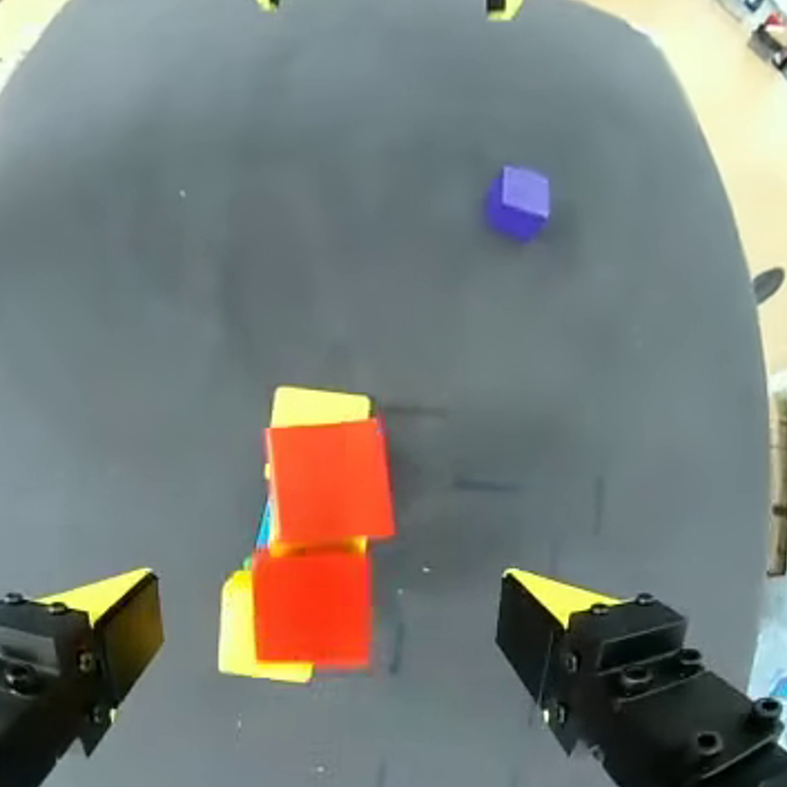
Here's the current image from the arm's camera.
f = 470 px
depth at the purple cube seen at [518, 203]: 23.6 cm
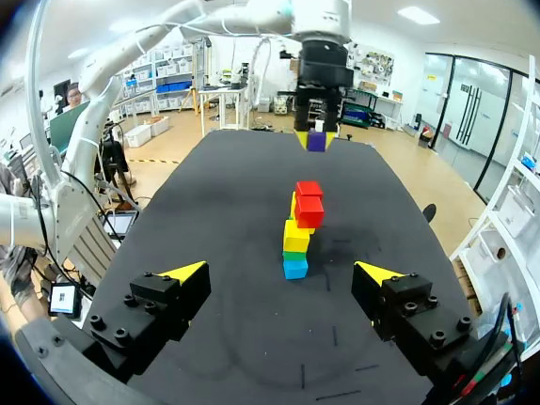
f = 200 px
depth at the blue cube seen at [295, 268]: 27.0 cm
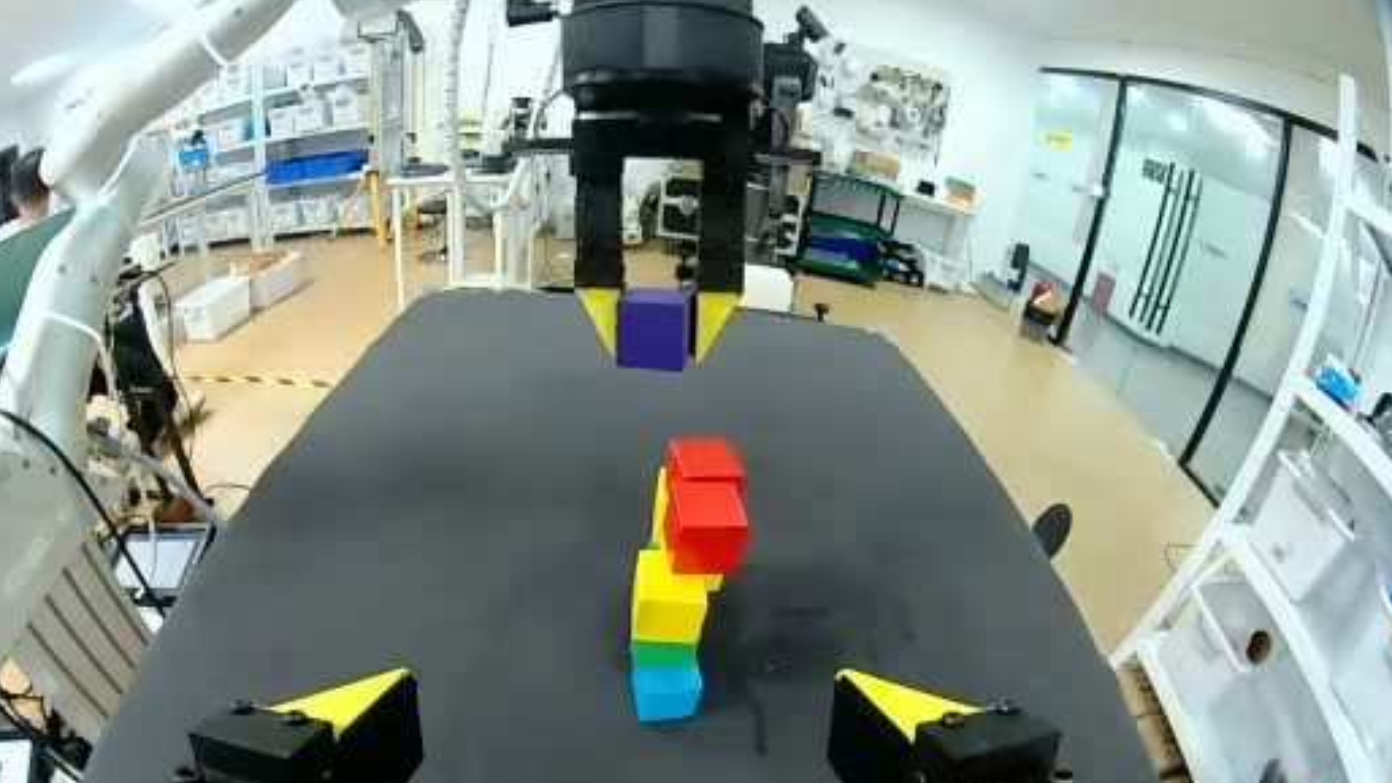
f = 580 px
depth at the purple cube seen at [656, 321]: 23.7 cm
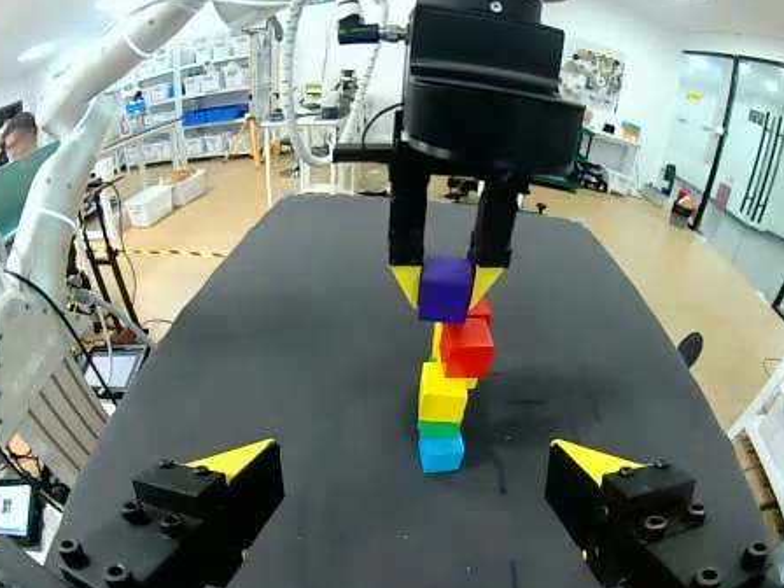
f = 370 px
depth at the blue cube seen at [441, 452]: 27.0 cm
